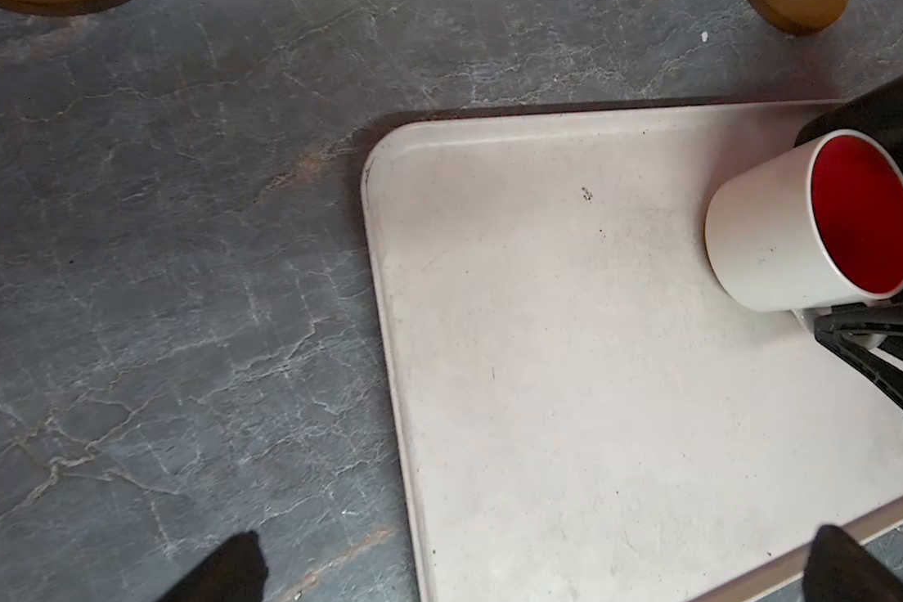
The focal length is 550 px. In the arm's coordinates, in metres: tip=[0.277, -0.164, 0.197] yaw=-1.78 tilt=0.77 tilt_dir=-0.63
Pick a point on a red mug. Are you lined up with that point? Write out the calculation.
Red mug: pixel (766, 234)
Going straight down, the gripper lands at: (393, 443)
Error right in the picture ~ 0.191 m
Error up in the picture ~ 0.100 m
Picture right, in the arm's axes = (cos(yaw), sin(yaw)) = (cos(-1.78), sin(-1.78)) = (-0.208, -0.978)
Picture up, in the arm's axes = (-sin(yaw), cos(yaw)) = (0.978, -0.208)
Move = error right * picture right + error up * picture up = 0.191 * (-0.208, -0.978) + 0.100 * (0.978, -0.208) = (0.058, -0.208) m
Goal = tip + move = (0.277, -0.164) + (0.058, -0.208) = (0.335, -0.372) m
Distance to move = sqrt(0.058**2 + (-0.208)**2) = 0.216 m
Lined up (within 0.02 m)? 0.216 >= 0.02, so no
